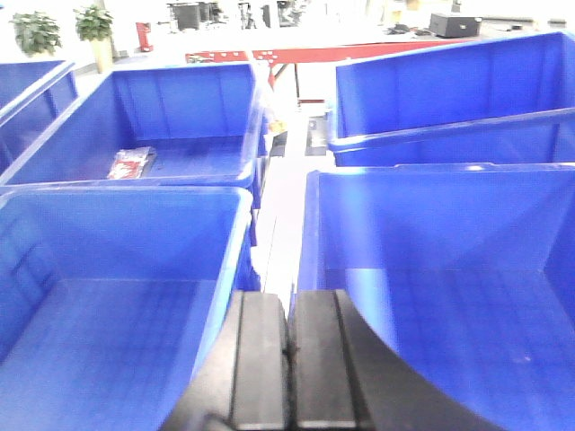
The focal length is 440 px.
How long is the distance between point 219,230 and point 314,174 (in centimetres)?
14.4

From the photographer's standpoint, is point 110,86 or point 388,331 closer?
point 388,331

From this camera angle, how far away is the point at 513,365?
0.510 meters

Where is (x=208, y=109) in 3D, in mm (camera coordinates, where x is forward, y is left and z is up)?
(957, 168, 195)

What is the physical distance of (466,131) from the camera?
2.037ft

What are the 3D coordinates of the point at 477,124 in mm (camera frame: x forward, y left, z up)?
(624, -266, 107)

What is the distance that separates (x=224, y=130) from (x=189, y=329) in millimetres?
515

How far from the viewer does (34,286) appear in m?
0.612

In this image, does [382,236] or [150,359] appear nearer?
[150,359]

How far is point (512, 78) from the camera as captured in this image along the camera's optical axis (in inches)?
34.25

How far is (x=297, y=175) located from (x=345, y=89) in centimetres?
19.4

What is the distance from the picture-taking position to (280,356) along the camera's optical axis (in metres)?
0.092

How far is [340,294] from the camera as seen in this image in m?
0.109

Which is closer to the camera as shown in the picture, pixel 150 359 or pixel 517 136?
pixel 150 359

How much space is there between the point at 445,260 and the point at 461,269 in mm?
30

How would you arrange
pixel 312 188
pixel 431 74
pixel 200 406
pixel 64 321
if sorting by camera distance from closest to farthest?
pixel 200 406
pixel 312 188
pixel 64 321
pixel 431 74

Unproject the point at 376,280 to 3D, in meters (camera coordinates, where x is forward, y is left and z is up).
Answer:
(0.637, -0.129, -0.115)

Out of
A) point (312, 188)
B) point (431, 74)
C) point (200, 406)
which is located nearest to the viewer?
point (200, 406)

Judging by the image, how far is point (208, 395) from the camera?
3.16 inches

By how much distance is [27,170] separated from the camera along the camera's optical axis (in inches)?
25.09

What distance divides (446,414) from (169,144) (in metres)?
0.968

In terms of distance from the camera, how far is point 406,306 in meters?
0.593

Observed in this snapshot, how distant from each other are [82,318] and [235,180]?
11.22 inches
